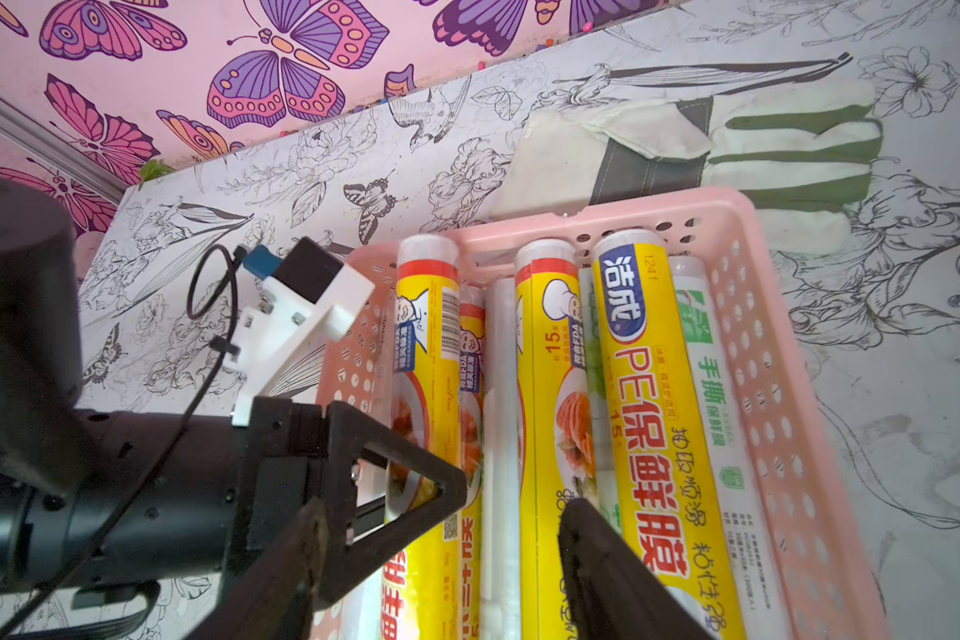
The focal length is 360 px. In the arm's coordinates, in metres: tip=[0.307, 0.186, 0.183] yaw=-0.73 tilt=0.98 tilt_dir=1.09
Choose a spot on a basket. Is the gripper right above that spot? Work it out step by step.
Basket: pixel (765, 345)
Spot straight below the gripper: (517, 517)
Error right in the image ≈ 0.124 m
Error up in the image ≈ 0.070 m
Image right, in the arm's axes = (cos(yaw), sin(yaw)) = (cos(-0.73), sin(-0.73)) = (0.745, -0.667)
Image up, in the arm's axes = (-sin(yaw), cos(yaw)) = (0.667, 0.745)
Move = error right × image right + error up × image up = 0.124 × (0.745, -0.667) + 0.070 × (0.667, 0.745) = (0.139, -0.031) m
New position = tip + move = (0.307, 0.186) + (0.139, -0.031) = (0.446, 0.155) m
Distance to move = √(0.139² + (-0.031)²) = 0.142 m
Lined up (within 0.02 m)? 0.142 ≥ 0.02, so no
